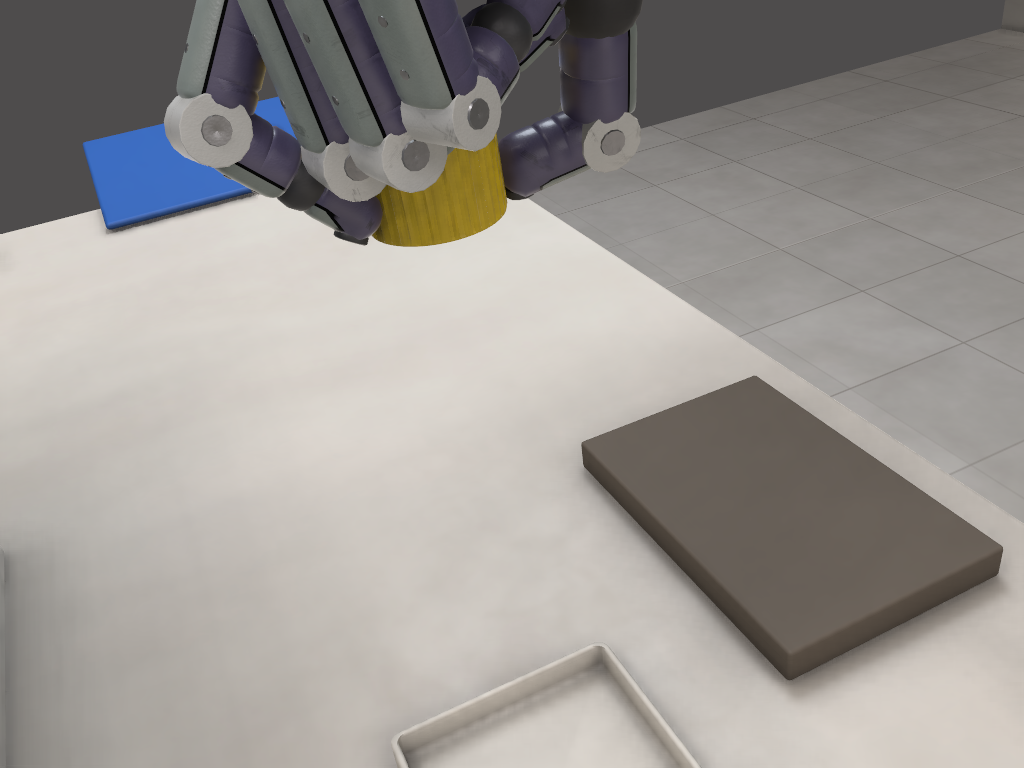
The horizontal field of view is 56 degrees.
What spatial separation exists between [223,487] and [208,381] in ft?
0.441

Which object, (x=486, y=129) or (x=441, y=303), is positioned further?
(x=441, y=303)

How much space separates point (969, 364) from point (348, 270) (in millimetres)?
1565

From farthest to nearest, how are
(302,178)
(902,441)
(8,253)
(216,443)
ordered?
(902,441) → (8,253) → (216,443) → (302,178)

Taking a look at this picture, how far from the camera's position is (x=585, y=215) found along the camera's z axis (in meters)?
2.841

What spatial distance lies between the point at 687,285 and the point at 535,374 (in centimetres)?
182.0

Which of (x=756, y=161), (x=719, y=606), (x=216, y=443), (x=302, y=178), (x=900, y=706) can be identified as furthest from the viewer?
(x=756, y=161)

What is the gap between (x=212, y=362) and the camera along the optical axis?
70.4 centimetres

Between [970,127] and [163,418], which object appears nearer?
[163,418]

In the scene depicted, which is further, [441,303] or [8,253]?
[8,253]

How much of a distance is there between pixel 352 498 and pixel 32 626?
0.174 metres

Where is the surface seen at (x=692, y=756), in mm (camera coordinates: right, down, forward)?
(68, 141, 363)

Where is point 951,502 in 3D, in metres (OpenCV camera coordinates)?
(0.222, 0.060, 0.485)

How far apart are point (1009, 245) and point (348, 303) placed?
2.120 meters

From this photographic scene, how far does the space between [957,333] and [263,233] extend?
1.655 metres

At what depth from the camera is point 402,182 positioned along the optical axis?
0.634 ft

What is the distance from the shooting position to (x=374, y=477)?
562 millimetres

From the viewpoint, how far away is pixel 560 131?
24.2 centimetres

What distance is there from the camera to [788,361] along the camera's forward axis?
2.044 meters

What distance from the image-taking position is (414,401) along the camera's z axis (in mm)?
626

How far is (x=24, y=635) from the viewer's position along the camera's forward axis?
1.589ft

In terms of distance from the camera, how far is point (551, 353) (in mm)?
657

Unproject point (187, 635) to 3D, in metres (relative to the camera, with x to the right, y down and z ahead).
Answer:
(-0.159, 0.123, 0.471)
